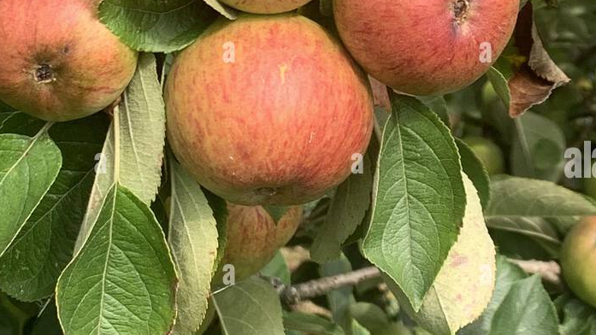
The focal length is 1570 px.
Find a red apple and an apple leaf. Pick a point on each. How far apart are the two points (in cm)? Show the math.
Red apple: at (268, 110), depth: about 53.7 cm
Apple leaf: at (117, 301), depth: about 55.6 cm
Offset in the image plane: about 8.8 cm
Depth offset = 55.6 - 53.7 = 1.9 cm
Distance = sqrt(offset in the image plane^2 + depth offset^2) = sqrt(8.8^2 + 1.9^2) = 9.0 cm
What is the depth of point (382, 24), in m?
0.550
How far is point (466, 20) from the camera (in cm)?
55.5
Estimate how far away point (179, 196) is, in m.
0.593
